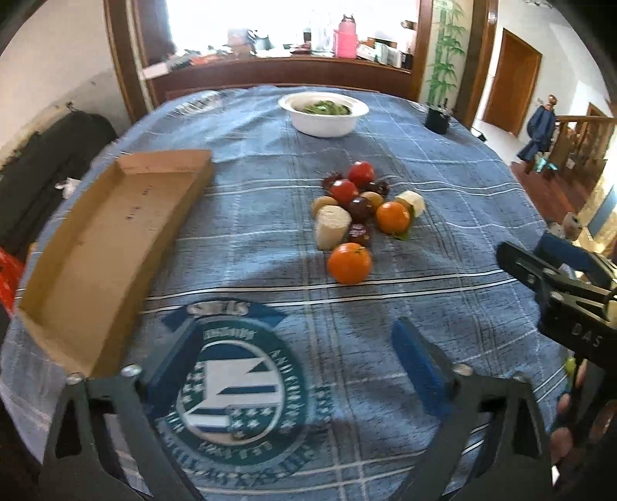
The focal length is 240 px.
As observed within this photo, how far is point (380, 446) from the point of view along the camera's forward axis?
0.120m

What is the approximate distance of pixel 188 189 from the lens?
236 millimetres

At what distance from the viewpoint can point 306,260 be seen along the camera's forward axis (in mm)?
218

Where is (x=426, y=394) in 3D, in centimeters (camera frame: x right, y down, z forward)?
(5.0, 5.5, 7.0)

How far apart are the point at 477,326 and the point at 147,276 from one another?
1.025 ft

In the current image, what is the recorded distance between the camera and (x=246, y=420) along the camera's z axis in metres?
0.136

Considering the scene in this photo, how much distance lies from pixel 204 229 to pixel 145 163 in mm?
195

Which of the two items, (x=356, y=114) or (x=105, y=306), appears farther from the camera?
(x=356, y=114)

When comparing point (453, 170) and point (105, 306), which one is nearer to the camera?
point (105, 306)

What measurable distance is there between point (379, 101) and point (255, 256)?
54.0 cm

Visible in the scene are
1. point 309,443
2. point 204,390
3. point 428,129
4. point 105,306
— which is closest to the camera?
point 309,443

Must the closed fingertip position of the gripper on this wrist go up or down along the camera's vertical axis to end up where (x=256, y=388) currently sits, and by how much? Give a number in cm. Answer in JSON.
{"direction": "down", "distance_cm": 6.4}

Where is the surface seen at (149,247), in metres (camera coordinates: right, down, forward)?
(-0.131, -0.004, 0.183)

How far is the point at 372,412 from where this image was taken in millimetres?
137

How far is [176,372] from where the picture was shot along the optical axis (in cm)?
7.5

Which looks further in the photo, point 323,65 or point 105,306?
point 323,65

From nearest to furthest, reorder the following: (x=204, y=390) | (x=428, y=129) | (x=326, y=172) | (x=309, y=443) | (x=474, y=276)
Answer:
(x=309, y=443)
(x=204, y=390)
(x=474, y=276)
(x=326, y=172)
(x=428, y=129)

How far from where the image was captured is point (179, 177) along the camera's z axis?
305 mm

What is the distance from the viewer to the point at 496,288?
19.4cm

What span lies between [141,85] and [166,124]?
1.067 m

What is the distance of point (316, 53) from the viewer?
25.69 inches

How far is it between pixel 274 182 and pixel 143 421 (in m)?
0.281

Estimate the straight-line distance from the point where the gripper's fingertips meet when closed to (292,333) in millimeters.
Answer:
55

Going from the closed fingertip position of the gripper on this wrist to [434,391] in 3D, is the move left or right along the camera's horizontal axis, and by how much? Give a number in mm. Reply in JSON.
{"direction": "right", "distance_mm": 50}

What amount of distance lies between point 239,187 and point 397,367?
0.261 metres

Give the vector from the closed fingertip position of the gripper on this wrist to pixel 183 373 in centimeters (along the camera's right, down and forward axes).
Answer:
(-4.6, 1.4, -5.0)

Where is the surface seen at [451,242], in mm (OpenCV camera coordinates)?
(176, -11, 230)
